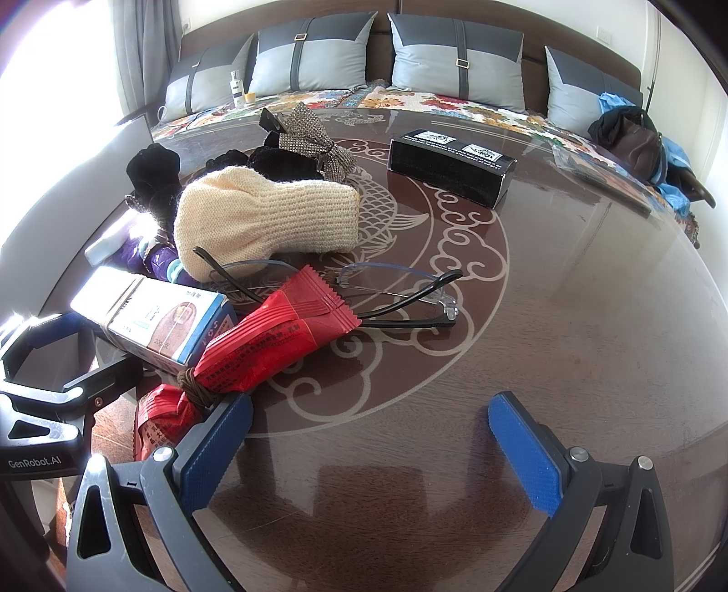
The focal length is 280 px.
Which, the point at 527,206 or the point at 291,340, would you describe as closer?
the point at 291,340

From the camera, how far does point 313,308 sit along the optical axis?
4.37 inches

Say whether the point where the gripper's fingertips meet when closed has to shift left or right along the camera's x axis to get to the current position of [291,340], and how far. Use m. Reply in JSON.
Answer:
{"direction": "left", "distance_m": 0.030}

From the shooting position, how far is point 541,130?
2.173ft

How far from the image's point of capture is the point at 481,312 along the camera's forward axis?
0.141m

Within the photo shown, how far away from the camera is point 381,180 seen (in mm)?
223

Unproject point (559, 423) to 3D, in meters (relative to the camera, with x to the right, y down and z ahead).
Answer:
(0.091, 0.053, 0.103)

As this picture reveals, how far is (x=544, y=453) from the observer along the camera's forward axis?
64mm

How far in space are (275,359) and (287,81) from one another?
4.163 ft

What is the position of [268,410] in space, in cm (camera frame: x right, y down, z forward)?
(-4.4, 4.3, 11.1)

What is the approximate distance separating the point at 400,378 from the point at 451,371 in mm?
24

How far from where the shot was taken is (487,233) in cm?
18.1

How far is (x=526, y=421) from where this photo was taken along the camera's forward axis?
81 millimetres

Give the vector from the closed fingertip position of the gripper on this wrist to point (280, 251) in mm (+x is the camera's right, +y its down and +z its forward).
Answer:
(-48, -68, 12)

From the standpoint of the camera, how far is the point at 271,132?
164mm

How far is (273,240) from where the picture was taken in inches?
5.25

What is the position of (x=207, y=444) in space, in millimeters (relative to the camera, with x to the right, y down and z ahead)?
(-50, 41, 69)

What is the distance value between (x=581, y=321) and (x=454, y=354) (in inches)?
3.65

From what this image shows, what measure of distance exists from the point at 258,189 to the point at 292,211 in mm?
22

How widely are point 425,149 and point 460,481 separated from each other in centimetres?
22.7

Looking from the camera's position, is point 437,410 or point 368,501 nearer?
point 368,501

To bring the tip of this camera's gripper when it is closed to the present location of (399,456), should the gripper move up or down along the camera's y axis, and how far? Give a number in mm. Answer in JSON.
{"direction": "down", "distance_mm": 21}

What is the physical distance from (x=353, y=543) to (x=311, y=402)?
0.062 metres

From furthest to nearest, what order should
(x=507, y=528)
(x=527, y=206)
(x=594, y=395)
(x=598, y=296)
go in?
(x=527, y=206), (x=598, y=296), (x=594, y=395), (x=507, y=528)

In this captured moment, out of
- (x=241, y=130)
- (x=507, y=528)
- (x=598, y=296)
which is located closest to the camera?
(x=507, y=528)

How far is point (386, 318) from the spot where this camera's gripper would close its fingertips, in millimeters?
35

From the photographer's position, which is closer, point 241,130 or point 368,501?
point 368,501
